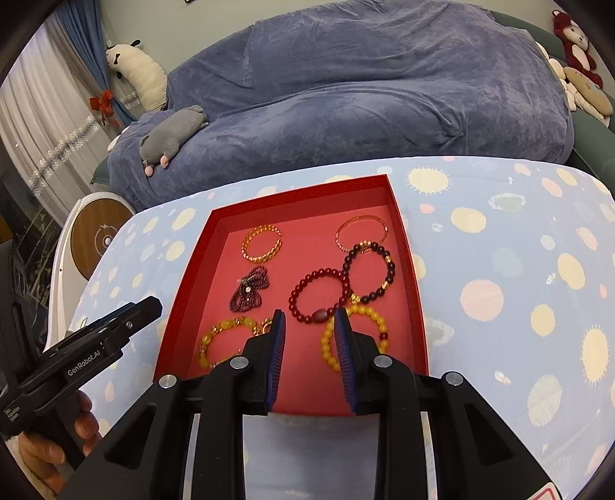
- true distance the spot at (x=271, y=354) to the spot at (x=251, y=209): 25 cm.
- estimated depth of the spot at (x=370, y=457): 13 cm.
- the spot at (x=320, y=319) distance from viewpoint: 22 cm.
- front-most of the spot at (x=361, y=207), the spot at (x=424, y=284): The spot at (x=424, y=284).
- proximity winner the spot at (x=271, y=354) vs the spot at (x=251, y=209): The spot at (x=271, y=354).
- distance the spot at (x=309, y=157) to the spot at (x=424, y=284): 68 cm.
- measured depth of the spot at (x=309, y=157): 77 cm.
